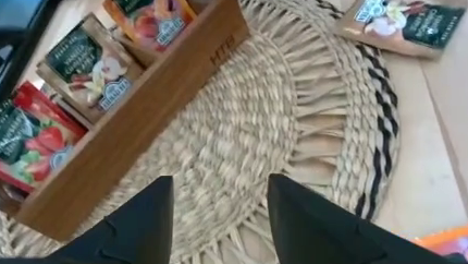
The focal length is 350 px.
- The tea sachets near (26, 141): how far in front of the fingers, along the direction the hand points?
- Close to 160 millimetres.
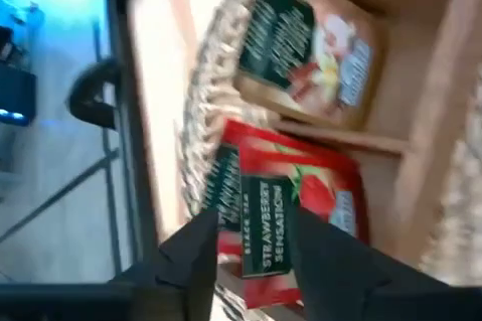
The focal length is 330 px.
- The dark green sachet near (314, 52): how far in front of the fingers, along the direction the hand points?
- Close to 67 millimetres.
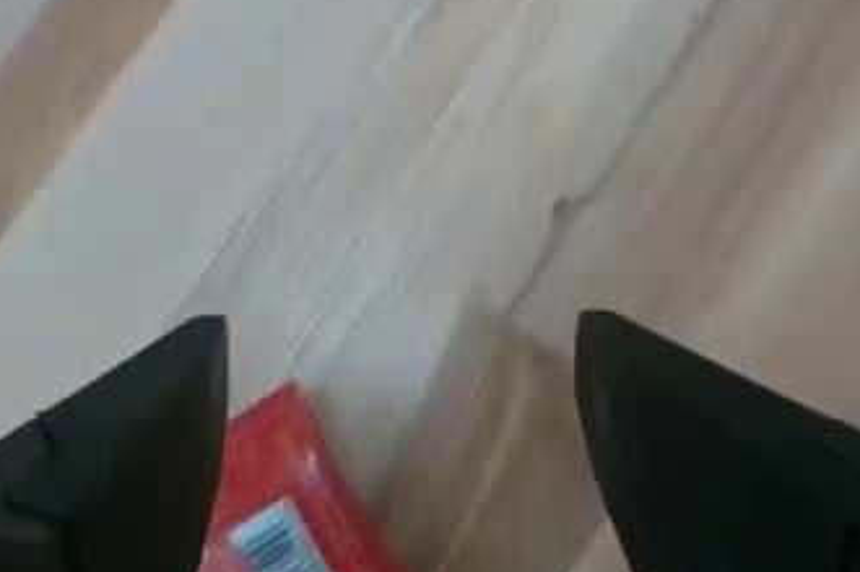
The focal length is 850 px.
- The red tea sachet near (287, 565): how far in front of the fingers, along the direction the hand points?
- Close to 16 millimetres.
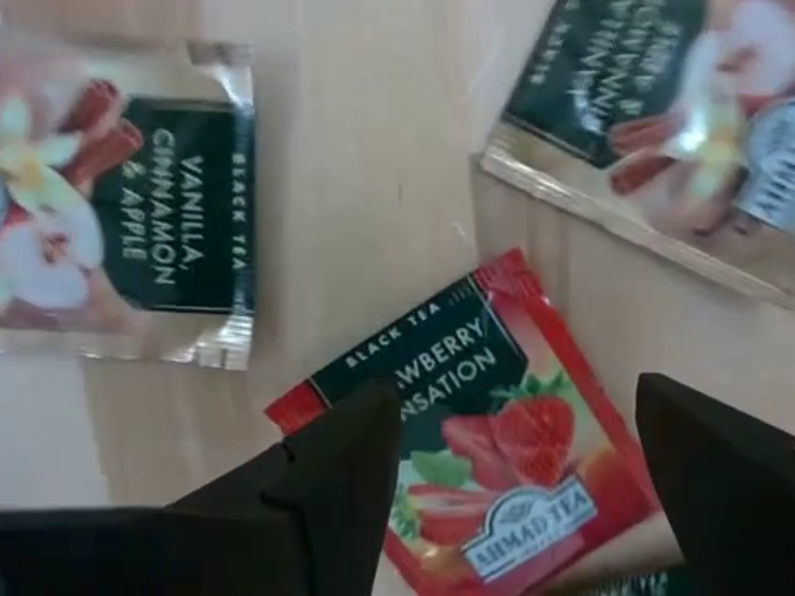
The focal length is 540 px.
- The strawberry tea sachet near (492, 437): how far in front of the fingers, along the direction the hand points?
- Close to 10 millimetres.
